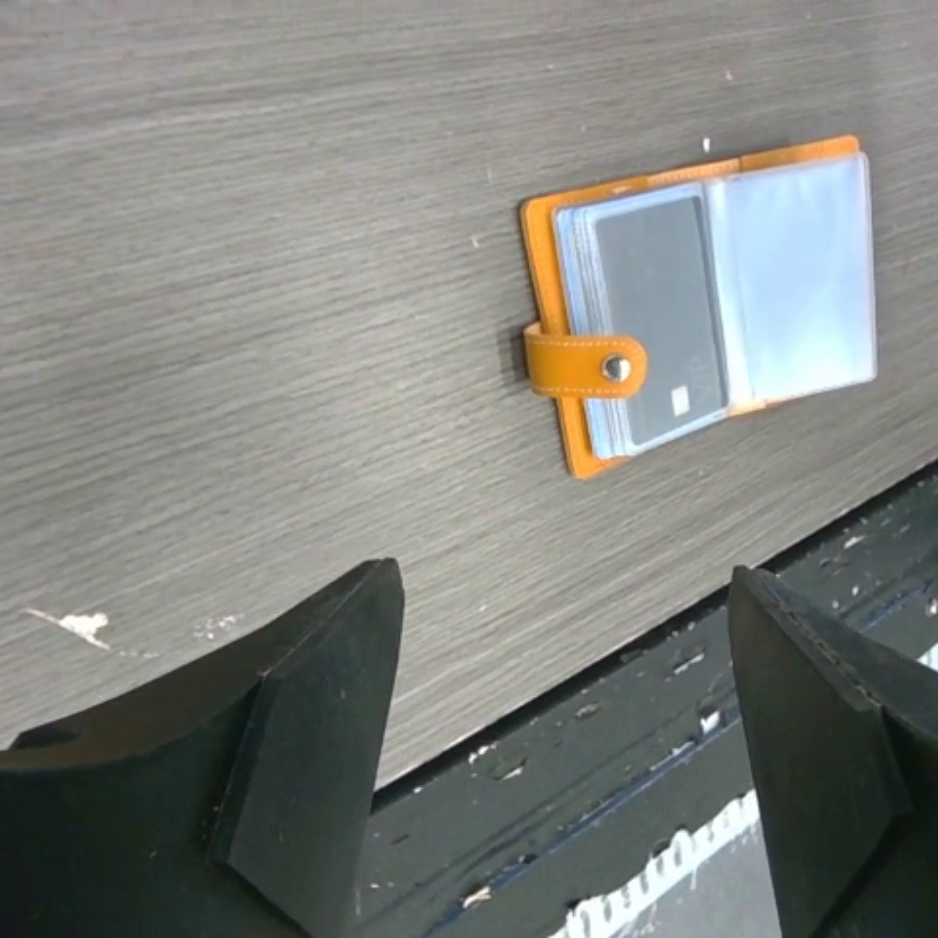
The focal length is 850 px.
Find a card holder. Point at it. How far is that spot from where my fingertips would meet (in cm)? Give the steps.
Where the fingertips would meet: at (558, 575), depth ≈ 14.9 cm
Card holder: at (700, 262), depth ≈ 32.9 cm
Ahead = object depth - fingertip depth = 32.9 - 14.9 = 18.0 cm
Right of the fingertips ≈ 5.1 cm
Down from the fingertips ≈ -10.0 cm
Total distance = sqrt(ahead^2 + right^2 + down^2) = sqrt(18.0^2 + 5.1^2 + (-10.0)^2) = 21.2 cm
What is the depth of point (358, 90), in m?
0.254
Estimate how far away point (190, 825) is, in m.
0.069
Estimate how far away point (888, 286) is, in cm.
42.5
